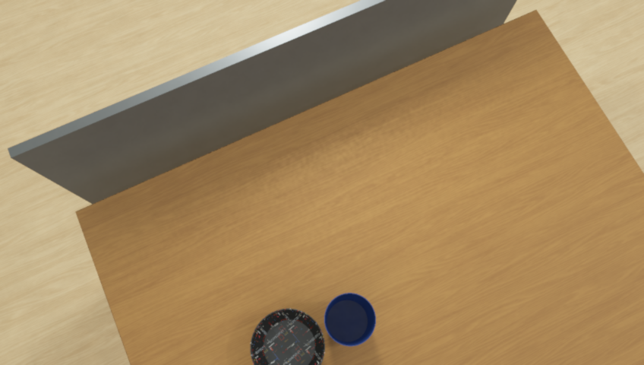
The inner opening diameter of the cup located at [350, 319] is 90 millimetres.
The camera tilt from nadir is 15 deg.
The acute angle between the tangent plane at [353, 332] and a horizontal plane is 0 deg.
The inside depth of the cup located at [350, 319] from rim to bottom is 118 millimetres.
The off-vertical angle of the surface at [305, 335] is 90 deg.
